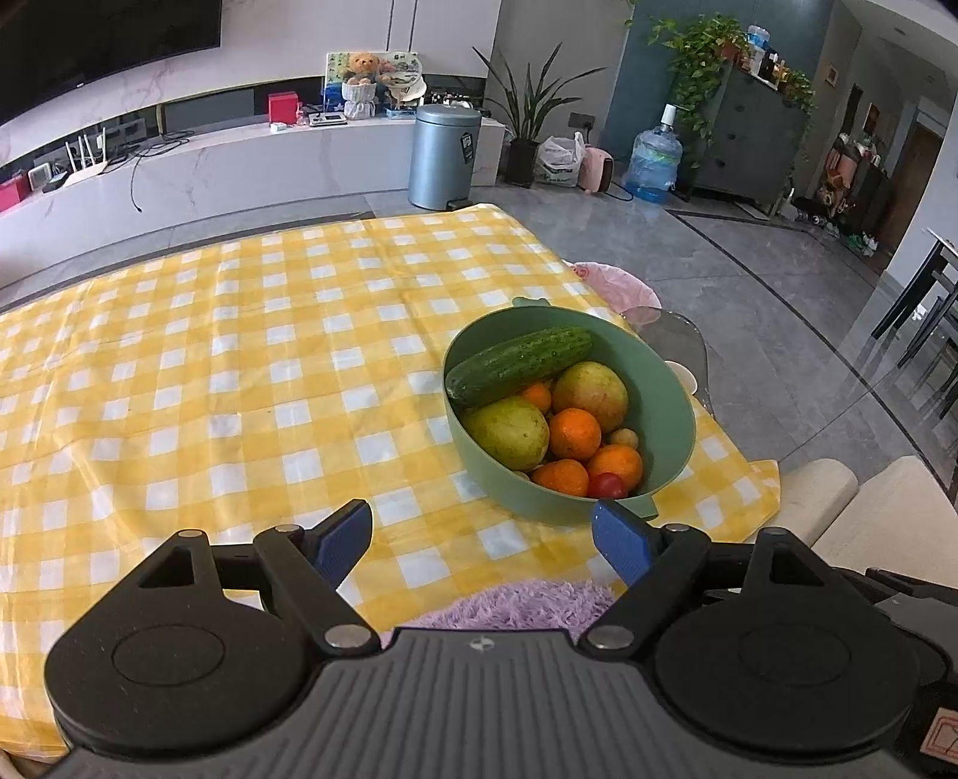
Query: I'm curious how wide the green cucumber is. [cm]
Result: 3.6 centimeters, roughly.
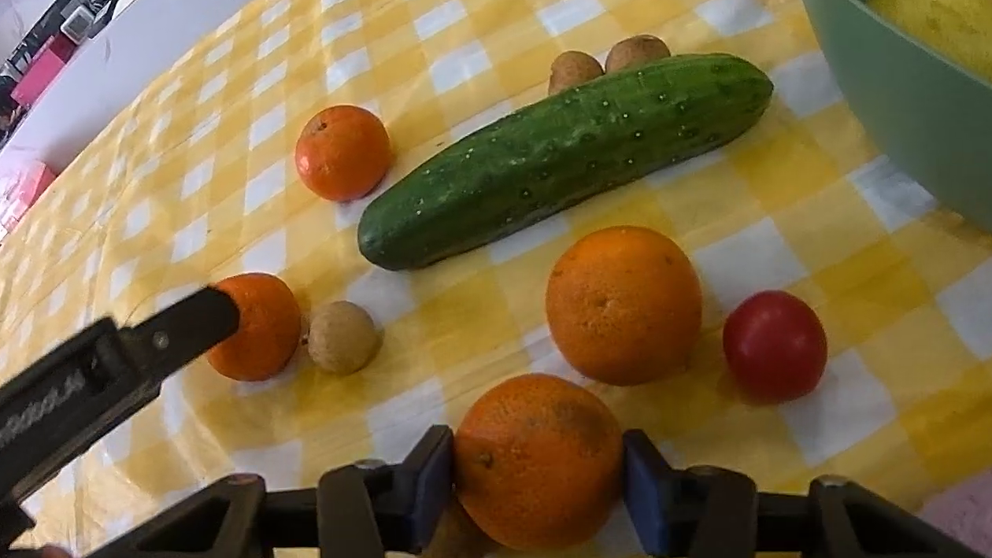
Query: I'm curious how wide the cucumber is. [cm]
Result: 3.7 centimeters, roughly.
